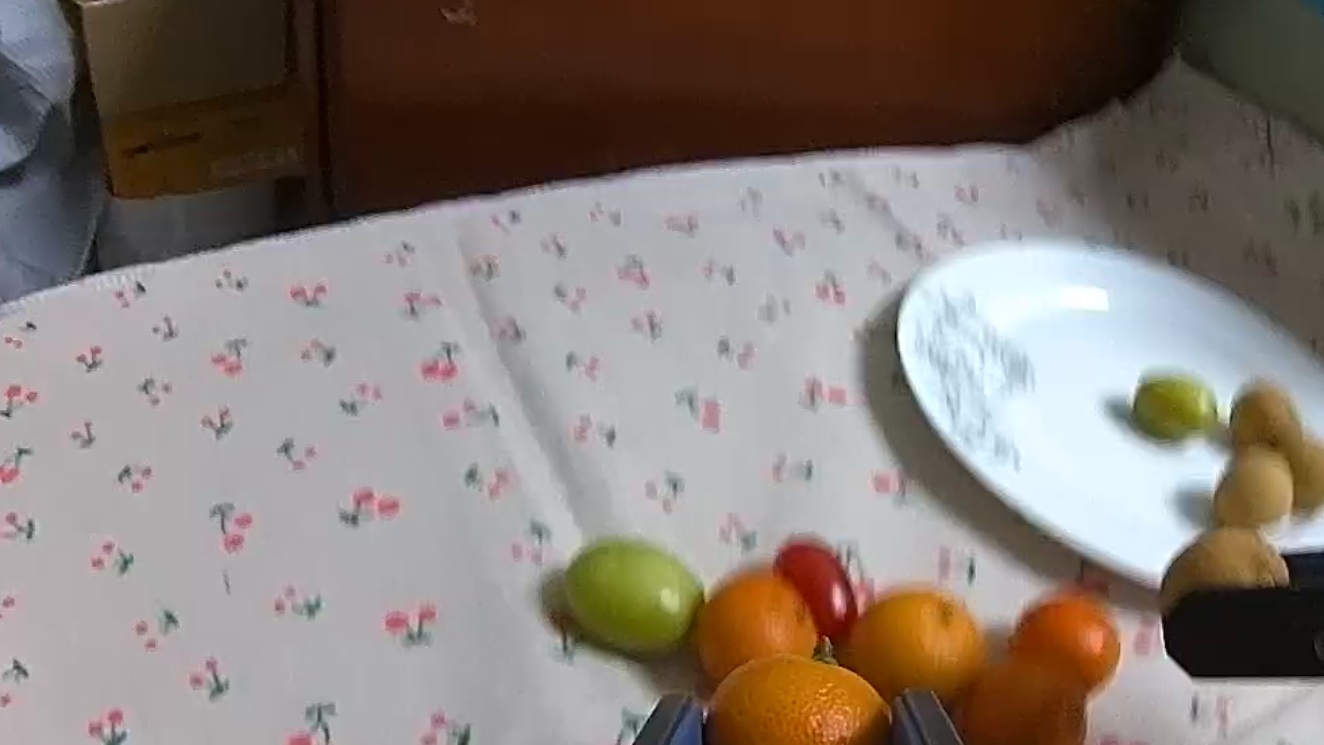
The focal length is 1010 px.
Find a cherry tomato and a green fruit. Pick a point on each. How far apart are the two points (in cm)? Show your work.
Cherry tomato: at (821, 585), depth ≈ 26.3 cm
Green fruit: at (630, 591), depth ≈ 24.3 cm
Difference across the image ≈ 4.7 cm
Depth difference = 26.3 - 24.3 = 2.0 cm
Straight-line distance = √(difference across the image² + depth difference²) = √(4.7² + 2.0²) = 5.1 cm
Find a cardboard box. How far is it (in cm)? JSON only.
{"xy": [170, 69], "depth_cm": 45.1}
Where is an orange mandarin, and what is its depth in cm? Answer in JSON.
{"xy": [799, 734], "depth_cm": 14.1}
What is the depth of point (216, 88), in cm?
47.4
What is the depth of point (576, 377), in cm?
32.5
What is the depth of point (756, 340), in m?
0.359
